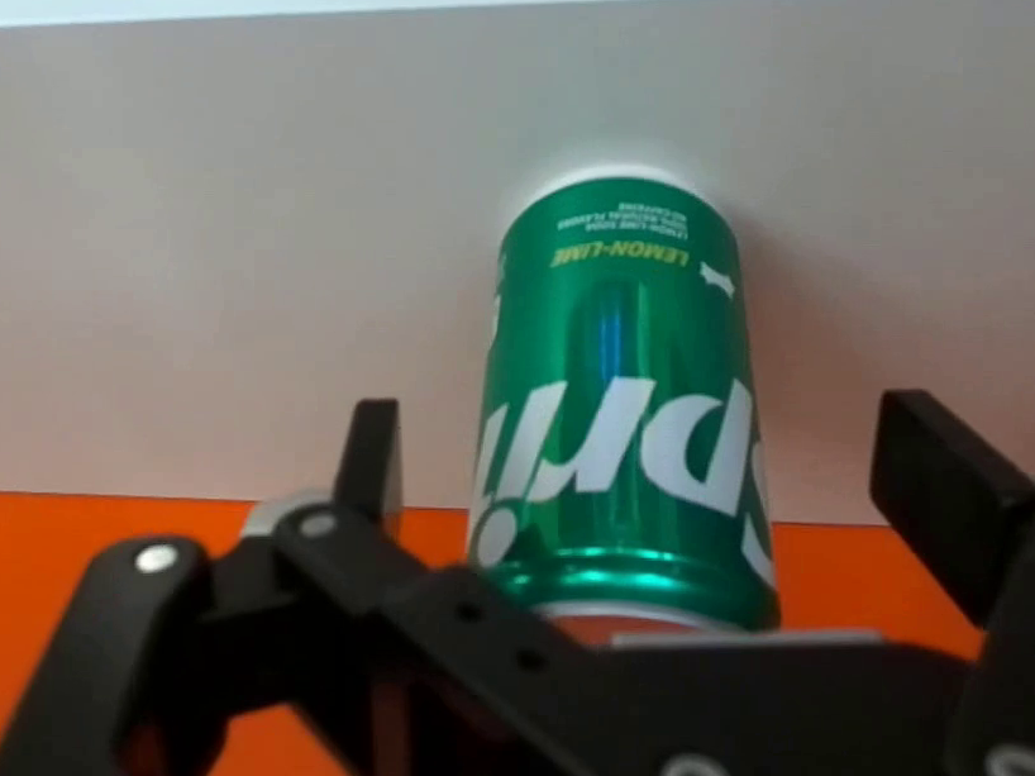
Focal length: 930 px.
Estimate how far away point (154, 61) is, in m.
0.20
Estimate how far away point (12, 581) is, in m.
0.34
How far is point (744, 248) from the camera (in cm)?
22.6
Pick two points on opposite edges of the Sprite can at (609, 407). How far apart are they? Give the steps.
Actual span: about 5.4 cm
Edges: (481, 421), (753, 393)
Span in pixels = sqrt((753 - 481)^2 + (421 - 393)^2) = 273 px
